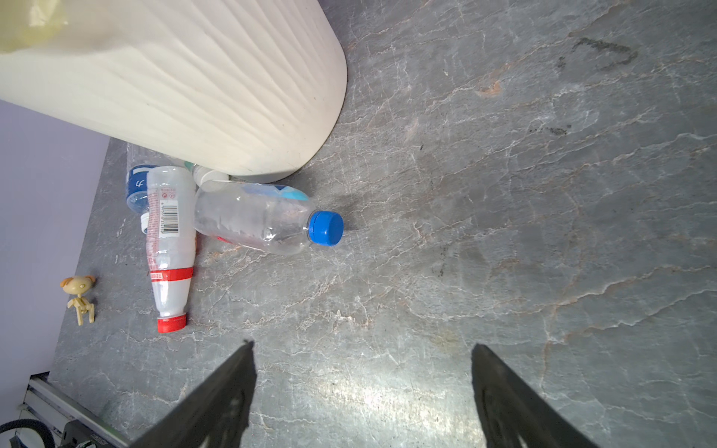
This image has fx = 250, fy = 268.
1. Seen from the camera, which direction should I sweep my arm to get from the red cap at <170, 324> over to the blue cap at <327, 221>: left or right?
Right
2. Would the blue cap at <327, 221> need a longer hook than the barcode at <168, 206> to pull it in to the camera?
No
3. If you traced a finger across the picture starting from its left side, would it hit the blue cap at <327, 221> after the red cap at <170, 324>?
Yes
